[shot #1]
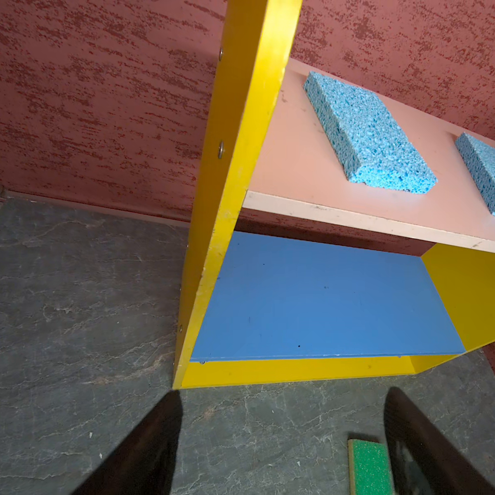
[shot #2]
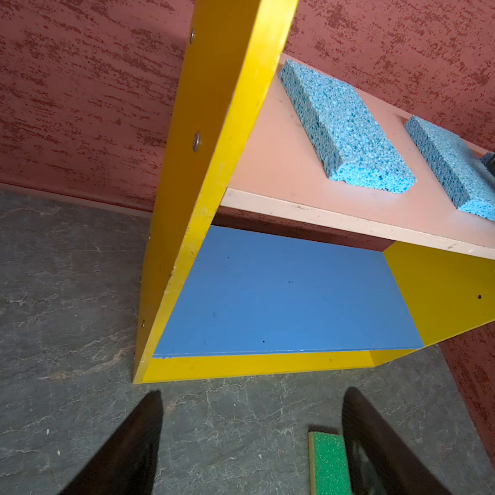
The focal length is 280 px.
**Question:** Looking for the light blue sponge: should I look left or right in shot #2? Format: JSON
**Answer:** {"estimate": "right"}

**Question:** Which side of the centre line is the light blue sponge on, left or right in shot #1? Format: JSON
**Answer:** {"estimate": "right"}

